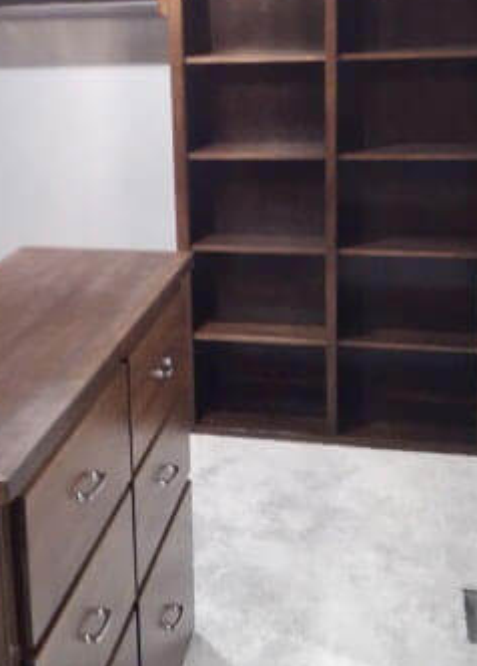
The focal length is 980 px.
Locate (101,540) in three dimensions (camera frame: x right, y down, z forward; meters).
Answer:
(-0.21, 0.31, 1.54)

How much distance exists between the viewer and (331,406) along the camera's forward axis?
321 cm

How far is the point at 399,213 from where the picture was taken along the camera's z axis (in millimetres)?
3159

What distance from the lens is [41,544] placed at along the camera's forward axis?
1284 millimetres

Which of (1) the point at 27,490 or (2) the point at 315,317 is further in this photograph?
(2) the point at 315,317

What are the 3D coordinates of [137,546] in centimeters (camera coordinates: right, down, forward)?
(-18, 37, 176)

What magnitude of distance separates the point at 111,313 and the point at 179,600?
714 mm

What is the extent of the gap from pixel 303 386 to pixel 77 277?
1.61 m

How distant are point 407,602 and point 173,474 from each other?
777mm

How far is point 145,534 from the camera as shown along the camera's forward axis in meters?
1.81

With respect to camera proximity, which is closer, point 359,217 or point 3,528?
point 3,528

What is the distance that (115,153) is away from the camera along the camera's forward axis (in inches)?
127

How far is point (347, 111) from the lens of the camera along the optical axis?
2.96 m

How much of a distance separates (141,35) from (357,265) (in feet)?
3.37

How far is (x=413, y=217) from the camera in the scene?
315 cm

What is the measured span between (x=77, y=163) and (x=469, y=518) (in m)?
1.64

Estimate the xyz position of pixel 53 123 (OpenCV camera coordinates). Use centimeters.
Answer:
(-62, -70, 322)

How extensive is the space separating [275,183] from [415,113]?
0.50 meters

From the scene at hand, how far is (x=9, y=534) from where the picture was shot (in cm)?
122

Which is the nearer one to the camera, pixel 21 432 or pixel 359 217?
pixel 21 432

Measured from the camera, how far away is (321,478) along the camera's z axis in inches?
119
